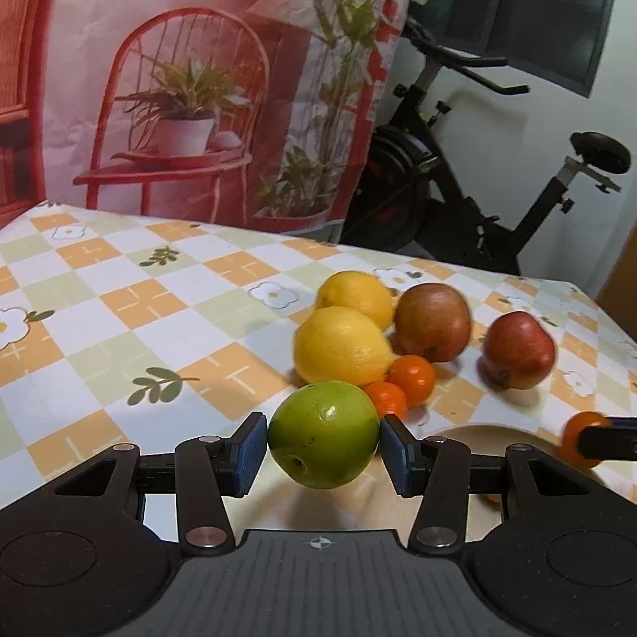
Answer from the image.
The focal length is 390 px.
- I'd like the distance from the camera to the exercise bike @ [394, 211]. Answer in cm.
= 136.6
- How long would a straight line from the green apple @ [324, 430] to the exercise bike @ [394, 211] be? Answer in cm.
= 134.0
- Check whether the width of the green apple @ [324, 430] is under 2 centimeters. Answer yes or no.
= No
